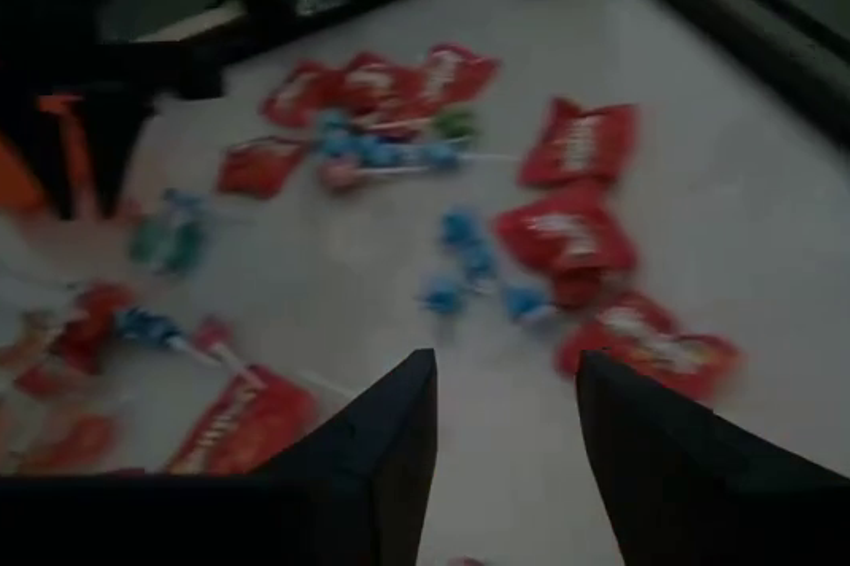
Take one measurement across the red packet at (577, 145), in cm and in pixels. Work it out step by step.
Actual size ~ 6.8 cm
Edge pixels: (537, 141), (632, 151)
Apparent size = sqrt((632 - 537)**2 + (151 - 141)**2) = 96 px
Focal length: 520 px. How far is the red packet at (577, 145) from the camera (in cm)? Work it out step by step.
Depth = focal length * actual size / apparent size = 520 * 6.8 / 96 = 36.8 cm
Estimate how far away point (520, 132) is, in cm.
40.9
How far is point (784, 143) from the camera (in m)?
0.34
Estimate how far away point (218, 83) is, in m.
0.34
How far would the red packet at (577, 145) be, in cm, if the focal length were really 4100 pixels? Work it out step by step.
Depth = focal length * actual size / apparent size = 4100 * 6.8 / 96 = 290.4 cm
